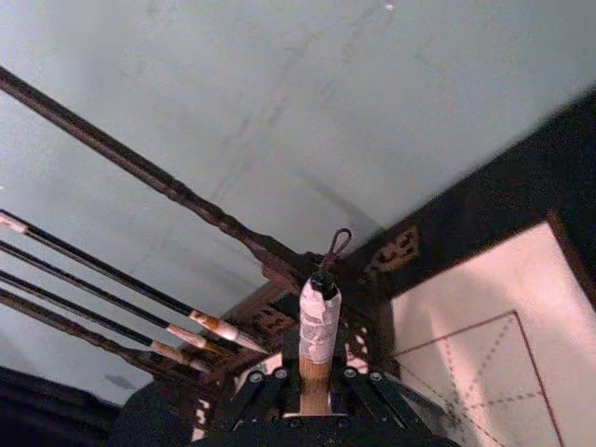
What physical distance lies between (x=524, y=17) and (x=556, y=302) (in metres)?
0.192

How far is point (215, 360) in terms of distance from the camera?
38.6cm

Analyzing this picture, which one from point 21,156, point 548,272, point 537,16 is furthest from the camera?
point 21,156

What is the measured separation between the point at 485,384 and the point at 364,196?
206mm

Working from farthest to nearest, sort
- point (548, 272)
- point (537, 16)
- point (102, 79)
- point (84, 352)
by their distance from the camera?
point (84, 352) → point (102, 79) → point (537, 16) → point (548, 272)

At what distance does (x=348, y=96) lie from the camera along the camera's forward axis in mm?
304

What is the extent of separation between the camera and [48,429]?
86.1 centimetres

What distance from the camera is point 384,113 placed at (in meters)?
0.311

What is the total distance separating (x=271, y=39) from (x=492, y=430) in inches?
11.70

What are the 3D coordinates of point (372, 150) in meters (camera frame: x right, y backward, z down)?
(0.070, -0.337, -0.068)

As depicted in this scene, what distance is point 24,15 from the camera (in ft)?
0.944

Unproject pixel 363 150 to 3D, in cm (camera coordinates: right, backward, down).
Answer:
(6.2, -33.8, -6.8)

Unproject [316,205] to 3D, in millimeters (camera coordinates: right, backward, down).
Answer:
(22, -392, -20)

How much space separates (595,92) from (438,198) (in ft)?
0.459

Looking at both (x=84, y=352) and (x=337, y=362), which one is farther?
(x=84, y=352)

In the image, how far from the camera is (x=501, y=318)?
0.763 ft

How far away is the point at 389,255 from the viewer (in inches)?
14.11

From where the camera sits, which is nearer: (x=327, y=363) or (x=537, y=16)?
(x=327, y=363)

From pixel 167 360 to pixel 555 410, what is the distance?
35.7cm

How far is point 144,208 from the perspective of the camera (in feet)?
1.399

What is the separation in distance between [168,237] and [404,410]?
1.278 ft

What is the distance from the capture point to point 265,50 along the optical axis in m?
0.285

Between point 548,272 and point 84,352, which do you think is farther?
point 84,352
